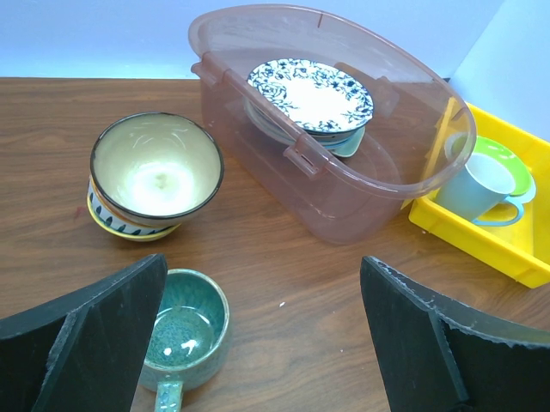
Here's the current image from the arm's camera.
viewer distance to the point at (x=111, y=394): 10 centimetres
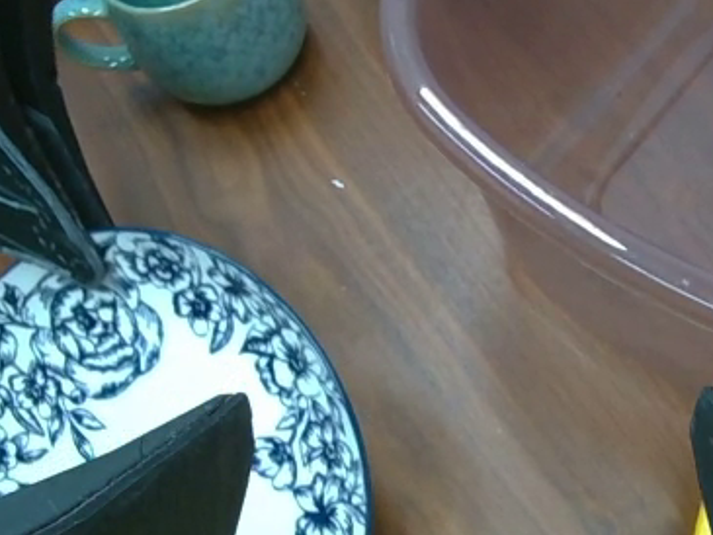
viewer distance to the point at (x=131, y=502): 10 centimetres
